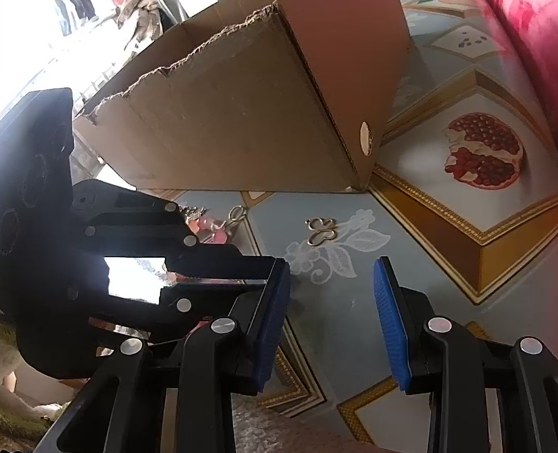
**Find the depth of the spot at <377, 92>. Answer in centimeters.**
about 17.6 cm

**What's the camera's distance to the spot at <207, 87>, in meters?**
about 0.142 m

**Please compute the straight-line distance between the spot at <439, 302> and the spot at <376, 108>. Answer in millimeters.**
about 125 mm

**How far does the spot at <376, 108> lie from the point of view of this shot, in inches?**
about 6.9 in

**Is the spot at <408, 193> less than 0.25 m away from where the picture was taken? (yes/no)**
yes

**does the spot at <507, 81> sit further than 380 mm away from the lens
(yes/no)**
no

